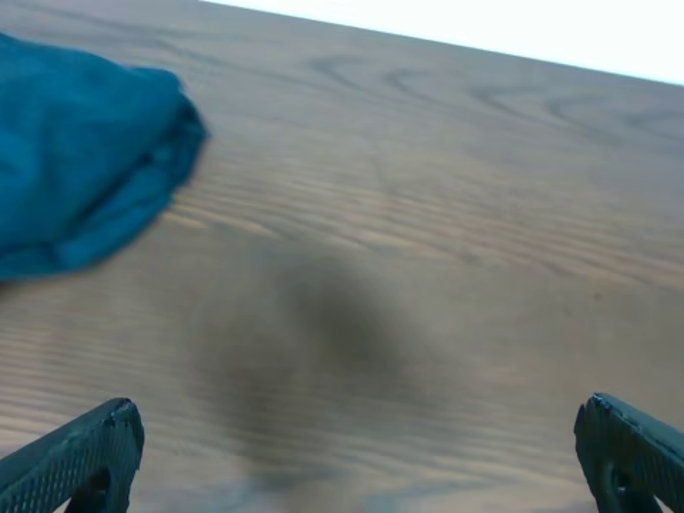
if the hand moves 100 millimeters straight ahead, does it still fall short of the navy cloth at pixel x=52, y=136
yes
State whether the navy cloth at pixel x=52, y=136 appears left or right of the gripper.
left
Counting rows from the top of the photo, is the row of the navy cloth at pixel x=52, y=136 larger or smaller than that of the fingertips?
smaller
